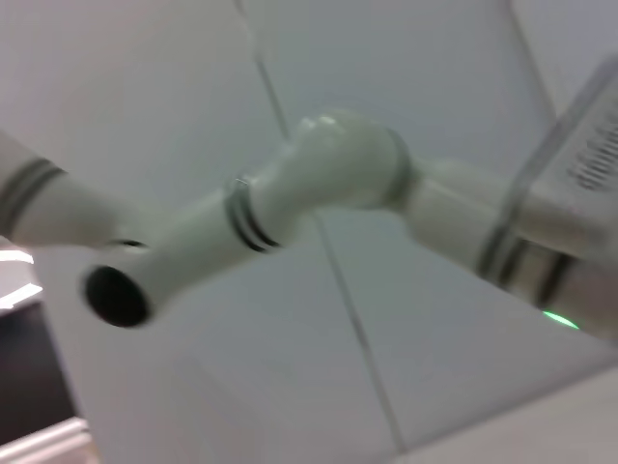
distance from camera to the surface at <577, 353>?
882 mm

What's the camera depth reading for the surface at <334, 350>?
849 mm

Estimate the true distance between the surface at <577, 353> and the surface at <264, 333>.
469 mm

